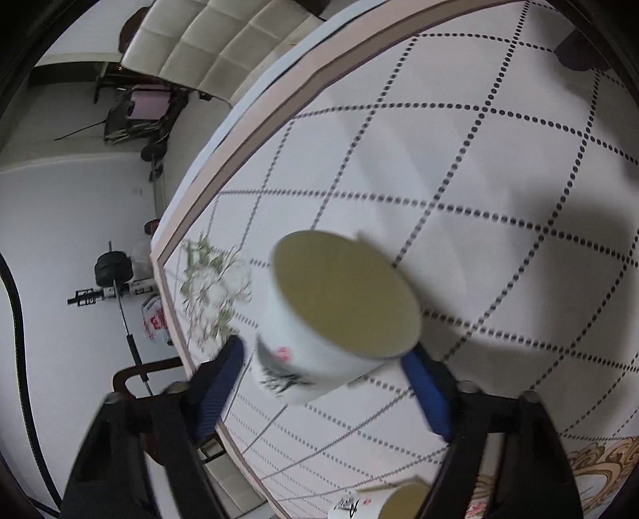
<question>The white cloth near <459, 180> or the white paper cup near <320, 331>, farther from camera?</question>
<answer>The white cloth.</answer>
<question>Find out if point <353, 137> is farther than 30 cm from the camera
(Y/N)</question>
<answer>N.</answer>
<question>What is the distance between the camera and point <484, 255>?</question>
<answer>Approx. 10.3 cm.</answer>
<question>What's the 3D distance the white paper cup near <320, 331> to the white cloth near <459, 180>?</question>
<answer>Approx. 10.0 cm.</answer>
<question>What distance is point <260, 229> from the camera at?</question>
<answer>Approx. 18.9 cm.</answer>
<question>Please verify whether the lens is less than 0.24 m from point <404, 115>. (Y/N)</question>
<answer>Y.</answer>
